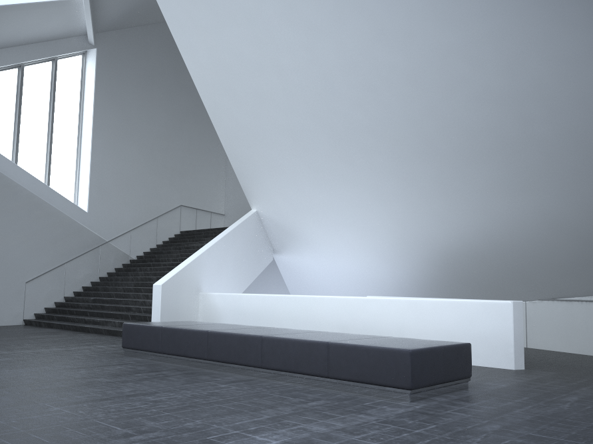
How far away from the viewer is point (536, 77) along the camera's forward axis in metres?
9.14

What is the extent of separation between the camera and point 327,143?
13768 mm

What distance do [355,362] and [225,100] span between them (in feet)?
31.8

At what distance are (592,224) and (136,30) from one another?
59.6 feet

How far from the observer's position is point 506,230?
12246 mm

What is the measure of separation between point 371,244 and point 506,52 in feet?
25.3

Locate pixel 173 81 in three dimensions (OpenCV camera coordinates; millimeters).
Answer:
(-5160, -5896, 24628)

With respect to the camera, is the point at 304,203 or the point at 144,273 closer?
the point at 304,203

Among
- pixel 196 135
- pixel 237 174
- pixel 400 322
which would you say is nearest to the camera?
pixel 400 322

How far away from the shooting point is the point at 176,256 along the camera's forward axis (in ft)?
67.4

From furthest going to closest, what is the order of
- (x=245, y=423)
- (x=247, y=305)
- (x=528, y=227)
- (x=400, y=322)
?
(x=247, y=305) → (x=528, y=227) → (x=400, y=322) → (x=245, y=423)

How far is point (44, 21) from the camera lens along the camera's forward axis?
57.3 feet

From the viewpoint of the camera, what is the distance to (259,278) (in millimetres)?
25847

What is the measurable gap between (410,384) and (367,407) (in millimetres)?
626

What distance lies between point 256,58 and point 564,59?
21.5ft

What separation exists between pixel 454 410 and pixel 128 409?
3289 mm

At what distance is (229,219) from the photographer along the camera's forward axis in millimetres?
27554

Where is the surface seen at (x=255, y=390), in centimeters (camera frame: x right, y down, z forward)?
(-49, 200, 700)

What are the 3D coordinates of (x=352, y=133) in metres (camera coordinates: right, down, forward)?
(1.22, -1.94, 12.90)

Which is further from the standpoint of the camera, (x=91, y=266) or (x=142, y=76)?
(x=142, y=76)

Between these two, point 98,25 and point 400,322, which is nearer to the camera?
point 400,322

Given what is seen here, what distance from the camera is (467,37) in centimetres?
935

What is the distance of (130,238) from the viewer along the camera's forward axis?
21907mm
